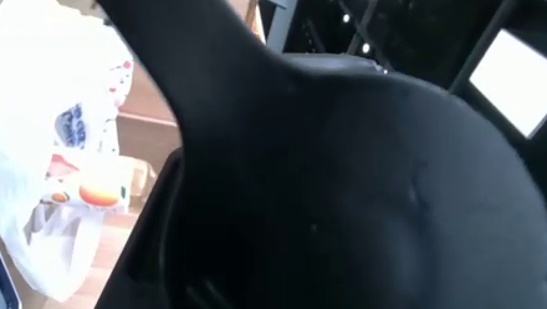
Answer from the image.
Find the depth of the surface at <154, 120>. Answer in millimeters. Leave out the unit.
860
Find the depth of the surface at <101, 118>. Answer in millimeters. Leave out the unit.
556
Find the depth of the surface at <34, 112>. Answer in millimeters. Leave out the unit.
309
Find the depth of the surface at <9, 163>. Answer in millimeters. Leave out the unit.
302
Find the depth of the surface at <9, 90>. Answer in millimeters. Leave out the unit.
306
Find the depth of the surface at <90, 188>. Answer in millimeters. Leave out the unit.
414
